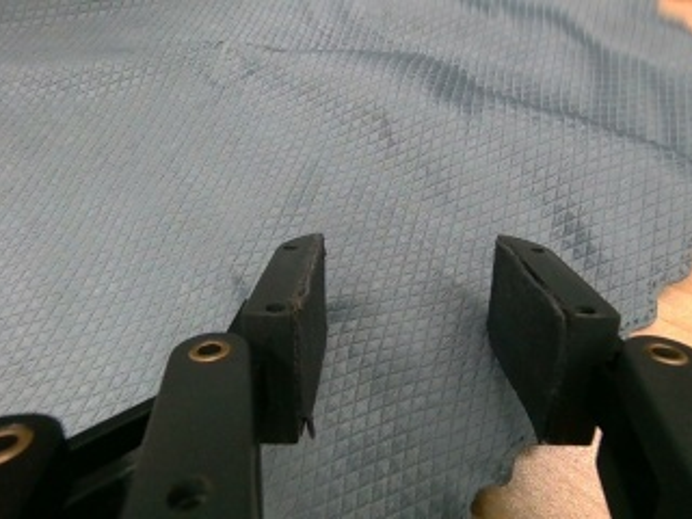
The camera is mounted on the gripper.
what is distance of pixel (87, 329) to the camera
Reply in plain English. Around 0.099 meters.
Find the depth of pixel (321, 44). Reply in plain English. About 0.161 meters.
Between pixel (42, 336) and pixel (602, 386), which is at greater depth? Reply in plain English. I'd go with pixel (42, 336).
